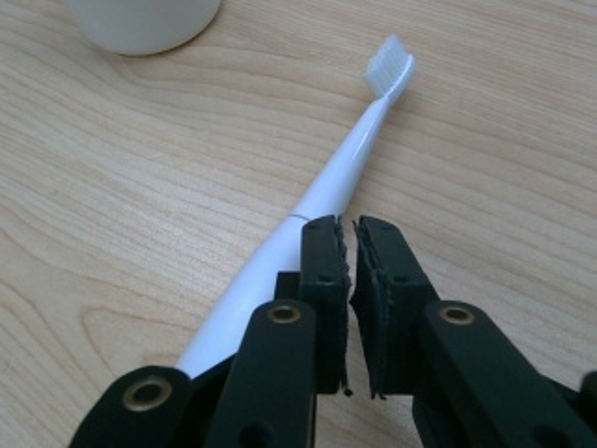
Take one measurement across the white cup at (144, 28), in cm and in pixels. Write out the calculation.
Real size ≈ 5.2 cm
Edges: (81, 28), (204, 28)
Apparent size = 204 - 81 = 123 px
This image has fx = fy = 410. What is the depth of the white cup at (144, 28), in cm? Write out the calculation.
Depth = focal length * real size / apparent size = 410 * 5.2 / 123 = 17.3 cm
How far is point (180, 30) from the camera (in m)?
0.177
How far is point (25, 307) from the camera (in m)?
0.133
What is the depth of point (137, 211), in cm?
14.7
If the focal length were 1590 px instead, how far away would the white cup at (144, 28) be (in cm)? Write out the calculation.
Depth = focal length * real size / apparent size = 1590 * 5.2 / 123 = 67.2 cm
